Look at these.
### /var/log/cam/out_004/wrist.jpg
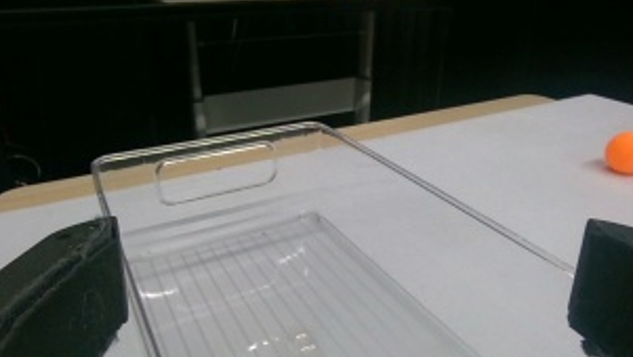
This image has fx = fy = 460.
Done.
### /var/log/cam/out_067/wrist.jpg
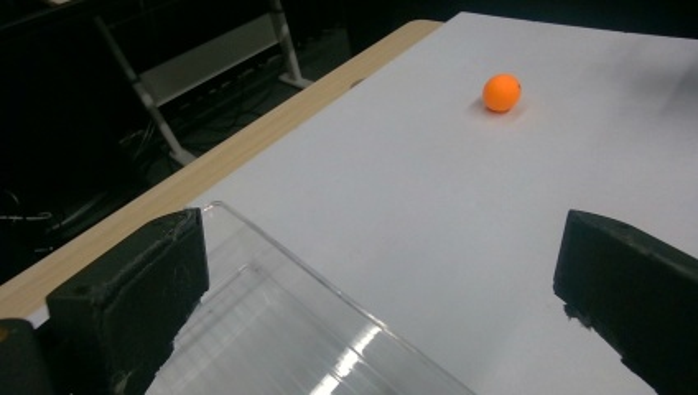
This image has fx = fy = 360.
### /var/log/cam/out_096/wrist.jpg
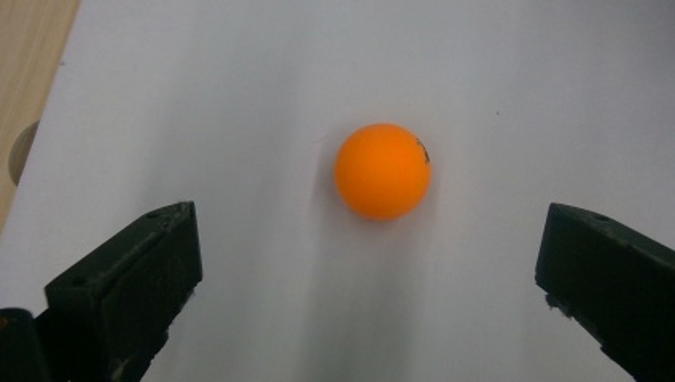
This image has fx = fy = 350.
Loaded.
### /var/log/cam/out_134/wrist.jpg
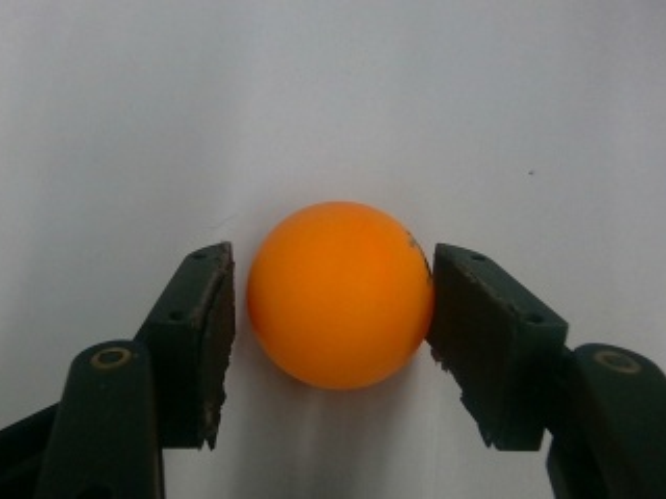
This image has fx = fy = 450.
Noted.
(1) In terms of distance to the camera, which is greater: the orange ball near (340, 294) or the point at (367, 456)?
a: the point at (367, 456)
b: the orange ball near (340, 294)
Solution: a: the point at (367, 456)
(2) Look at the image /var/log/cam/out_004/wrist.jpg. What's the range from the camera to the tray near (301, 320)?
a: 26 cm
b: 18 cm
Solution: a: 26 cm
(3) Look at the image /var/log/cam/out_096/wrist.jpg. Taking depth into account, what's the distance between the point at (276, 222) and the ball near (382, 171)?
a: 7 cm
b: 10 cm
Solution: a: 7 cm
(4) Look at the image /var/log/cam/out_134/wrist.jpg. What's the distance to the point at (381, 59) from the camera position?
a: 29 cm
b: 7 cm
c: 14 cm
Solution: c: 14 cm
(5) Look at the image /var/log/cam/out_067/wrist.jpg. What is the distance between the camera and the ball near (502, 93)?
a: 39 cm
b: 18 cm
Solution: a: 39 cm
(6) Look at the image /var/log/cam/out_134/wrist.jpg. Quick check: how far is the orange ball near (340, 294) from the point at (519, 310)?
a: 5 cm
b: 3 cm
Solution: b: 3 cm
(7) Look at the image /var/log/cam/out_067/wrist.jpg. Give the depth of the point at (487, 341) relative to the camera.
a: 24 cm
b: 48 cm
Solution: a: 24 cm
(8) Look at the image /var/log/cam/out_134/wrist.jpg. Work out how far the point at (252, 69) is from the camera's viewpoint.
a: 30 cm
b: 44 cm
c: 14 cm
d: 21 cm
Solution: c: 14 cm
